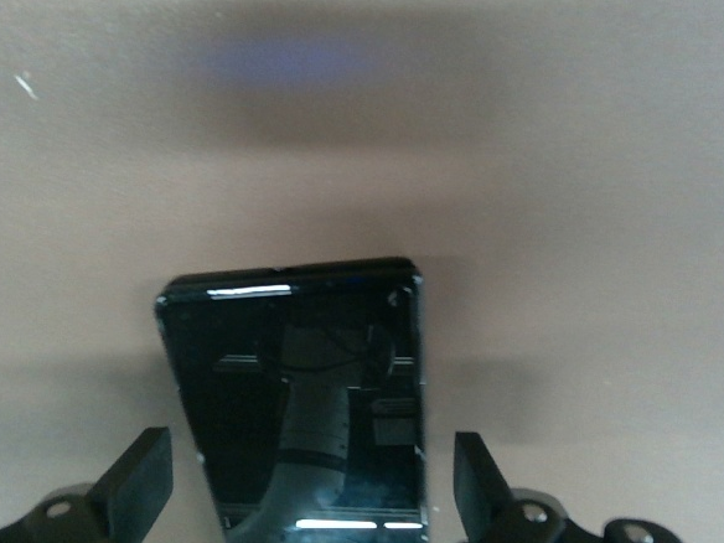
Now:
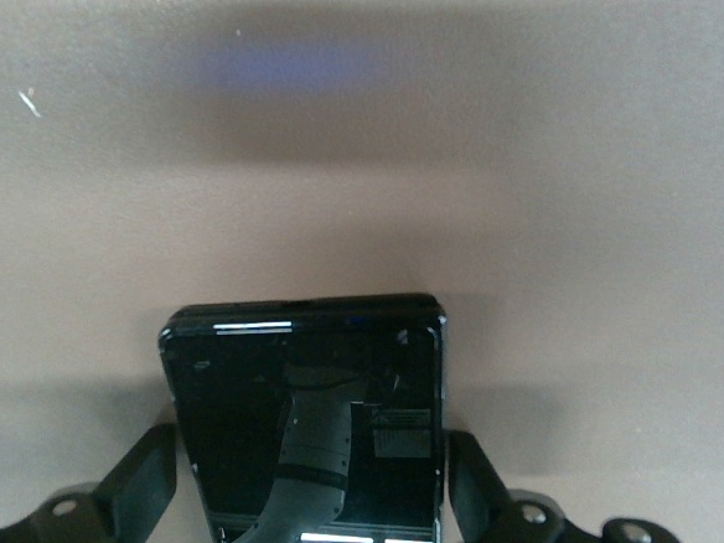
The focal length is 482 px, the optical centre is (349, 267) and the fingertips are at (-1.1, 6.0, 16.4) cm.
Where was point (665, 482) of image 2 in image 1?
[643, 449]
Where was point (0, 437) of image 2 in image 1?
[8, 408]
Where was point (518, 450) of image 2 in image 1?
[500, 421]
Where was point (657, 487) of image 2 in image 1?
[636, 455]
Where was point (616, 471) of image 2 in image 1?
[596, 440]
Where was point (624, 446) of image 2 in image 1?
[602, 415]
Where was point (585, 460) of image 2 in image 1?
[565, 429]
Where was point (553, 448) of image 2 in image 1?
[534, 418]
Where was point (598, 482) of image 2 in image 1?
[579, 451]
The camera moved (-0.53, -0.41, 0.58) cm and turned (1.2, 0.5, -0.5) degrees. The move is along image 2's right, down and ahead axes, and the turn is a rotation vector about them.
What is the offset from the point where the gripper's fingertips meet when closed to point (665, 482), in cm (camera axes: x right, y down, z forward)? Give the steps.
In image 1: (643, 449)
Lens distortion: small
Without the rotation = (643, 449) rotated by (-1.2, -0.5, 0.5) degrees = (638, 462)
Disparity in x = 638 - 665 = -27 px
Pixels from centre = 638 - 349 = 289 px
Depth = (focal length × move right - pixels from centre × move ahead) / disparity = (482 × (-0.53) - 289 × 0.58) / (-27) = (-255.46 - 167.62) / (-27) = -423.08 / (-27) = 15.7 cm
Right of the camera = (x - centre x) × depth / focal length = (665 - 349) × 15.7 / 482 = 10.3 cm
Down from the camera = (y - centre y) × depth / focal length = (482 - 267) × 15.7 / 482 = 7.0 cm
From the fingertips = (right, down, depth) - fingertips = (10.3, 7.0, 15.7) - (-1.1, 6.0, 16.4) = (11.4, 1.0, -0.7) cm
Between the fingers? no
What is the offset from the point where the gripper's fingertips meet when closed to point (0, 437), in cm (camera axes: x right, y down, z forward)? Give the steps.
In image 1: (8, 408)
Lens distortion: small
Without the rotation = (8, 408) rotated by (-1.2, -0.5, 0.5) degrees = (-2, 417)
Disparity in y = 417 - 437 = -20 px
Pixels from centre = 417 - 267 = 150 px
Depth = (focal length × move down - pixels from centre × move ahead) / disparity = (482 × (-0.41) - 150 × 0.58) / (-20) = (-197.62 - 87) / (-20) = -284.62 / (-20) = 14.2 cm
Right of the camera = (x - centre x) × depth / focal length = (0 - 349) × 14.2 / 482 = -10.3 cm
Down from the camera = (y - centre y) × depth / focal length = (437 - 267) × 14.2 / 482 = 5.0 cm
From the fingertips = (right, down, depth) - fingertips = (-10.3, 5.0, 14.2) - (-1.1, 6.0, 16.4) = (-9.2, -1.0, -2.2) cm
Between the fingers? no
